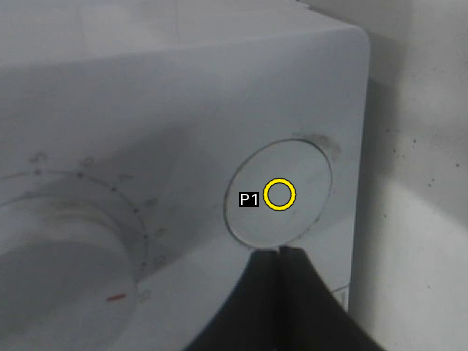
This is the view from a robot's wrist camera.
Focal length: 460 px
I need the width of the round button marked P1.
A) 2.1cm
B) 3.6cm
B)

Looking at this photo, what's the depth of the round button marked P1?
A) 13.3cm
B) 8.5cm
A)

